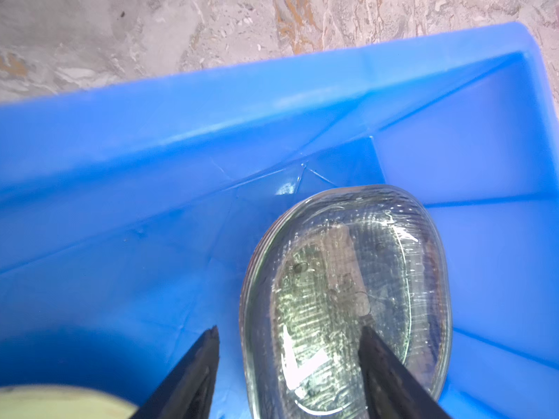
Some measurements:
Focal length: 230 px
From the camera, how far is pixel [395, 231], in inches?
5.5 inches, roughly.

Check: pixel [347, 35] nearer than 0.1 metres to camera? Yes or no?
no

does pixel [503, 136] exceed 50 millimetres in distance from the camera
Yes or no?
yes

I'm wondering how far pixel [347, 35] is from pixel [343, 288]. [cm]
Roughly 18.2 centimetres.

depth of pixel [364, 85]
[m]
Estimated at 0.060 metres.

